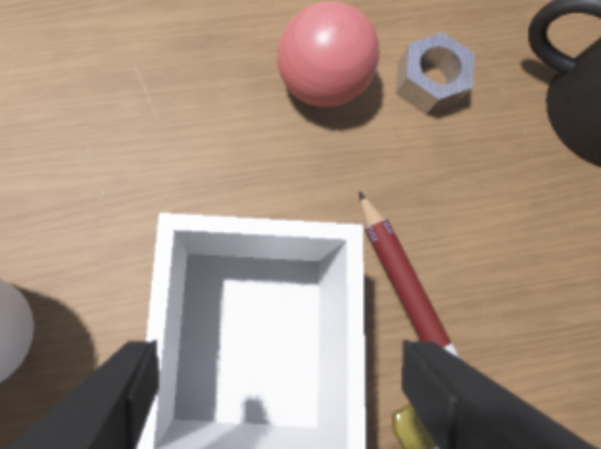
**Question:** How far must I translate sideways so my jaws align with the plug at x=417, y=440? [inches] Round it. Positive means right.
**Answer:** +3

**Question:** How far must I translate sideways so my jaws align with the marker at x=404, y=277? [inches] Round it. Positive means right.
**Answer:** +3

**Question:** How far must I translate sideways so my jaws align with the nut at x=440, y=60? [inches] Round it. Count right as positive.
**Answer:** +4

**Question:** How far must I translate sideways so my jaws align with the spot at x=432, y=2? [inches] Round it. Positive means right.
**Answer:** +4

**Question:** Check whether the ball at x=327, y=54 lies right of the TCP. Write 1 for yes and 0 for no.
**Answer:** 1

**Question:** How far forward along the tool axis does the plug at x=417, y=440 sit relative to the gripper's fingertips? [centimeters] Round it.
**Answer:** 9

